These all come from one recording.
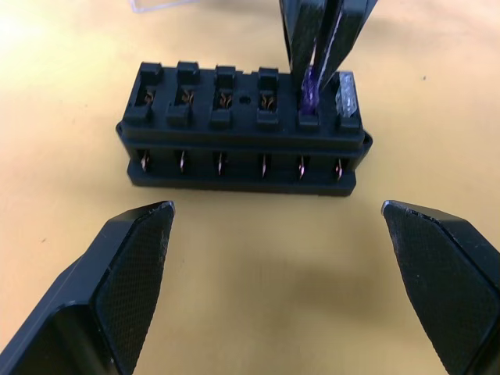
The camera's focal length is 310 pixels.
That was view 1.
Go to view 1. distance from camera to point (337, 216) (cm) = 12.0
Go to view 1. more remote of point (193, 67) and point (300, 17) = point (193, 67)
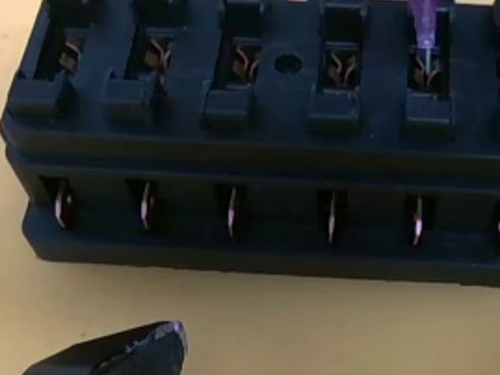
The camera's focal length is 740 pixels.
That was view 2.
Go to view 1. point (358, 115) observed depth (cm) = 11.0
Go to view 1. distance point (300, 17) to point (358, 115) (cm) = 3.9
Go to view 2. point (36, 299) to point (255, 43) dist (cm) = 5.9
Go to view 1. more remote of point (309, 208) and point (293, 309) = point (309, 208)
